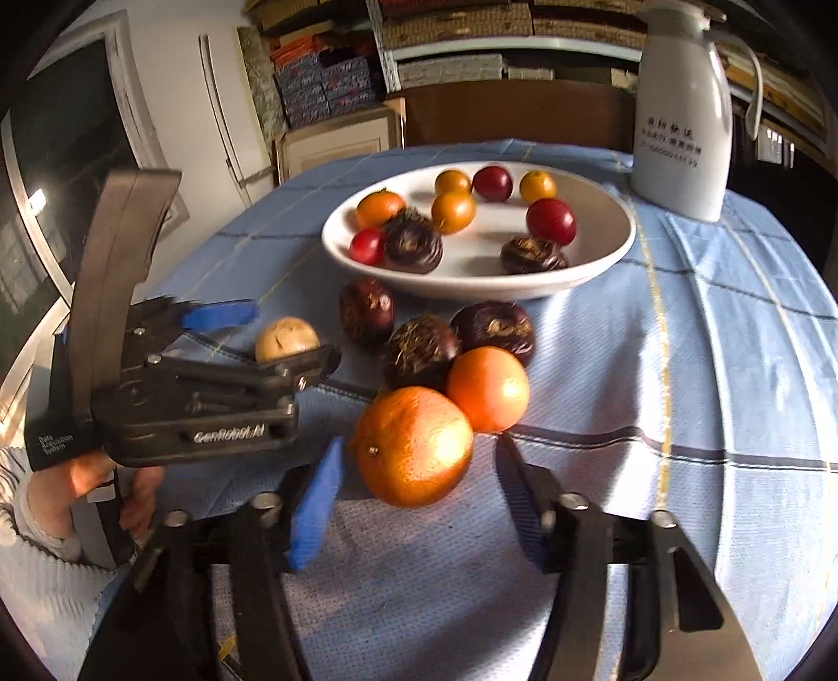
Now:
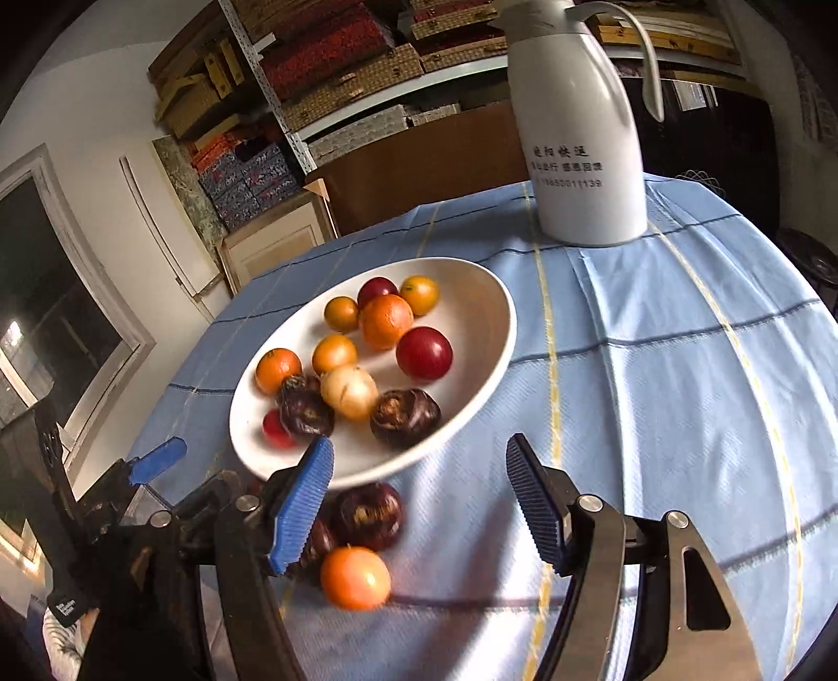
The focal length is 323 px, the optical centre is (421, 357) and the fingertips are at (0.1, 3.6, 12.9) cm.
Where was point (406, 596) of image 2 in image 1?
[531, 425]
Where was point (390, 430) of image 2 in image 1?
[528, 261]
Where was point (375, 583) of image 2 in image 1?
[522, 386]
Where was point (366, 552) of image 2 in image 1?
[509, 355]
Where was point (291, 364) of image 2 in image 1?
[399, 207]
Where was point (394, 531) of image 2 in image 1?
[527, 351]
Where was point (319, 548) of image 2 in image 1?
[444, 351]
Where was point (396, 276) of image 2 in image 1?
[514, 170]
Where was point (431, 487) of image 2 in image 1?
[554, 328]
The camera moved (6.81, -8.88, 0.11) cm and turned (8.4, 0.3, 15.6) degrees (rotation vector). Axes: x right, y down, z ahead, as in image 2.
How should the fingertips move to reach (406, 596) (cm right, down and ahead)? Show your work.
Match in image 1: (531, 425)
Lens distortion: too large to triangulate
Estimated depth ≈ 13.6 cm
Right of the camera ≈ -0.8 cm
Down from the camera ≈ 12.7 cm
From the fingertips = (right, down, depth) - fingertips = (-0.8, 12.7, 13.6) - (0.1, 3.6, 12.9) = (-0.9, 9.1, 0.7) cm
Would the fingertips close on that exact spot? no
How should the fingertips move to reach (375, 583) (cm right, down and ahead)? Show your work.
Match in image 1: (522, 386)
Lens distortion: too large to triangulate
Estimated depth ≈ 12.7 cm
Right of the camera ≈ -2.2 cm
Down from the camera ≈ 10.9 cm
From the fingertips = (right, down, depth) - fingertips = (-2.2, 10.9, 12.7) - (0.1, 3.6, 12.9) = (-2.3, 7.3, -0.2) cm
Would the fingertips close on that exact spot? no
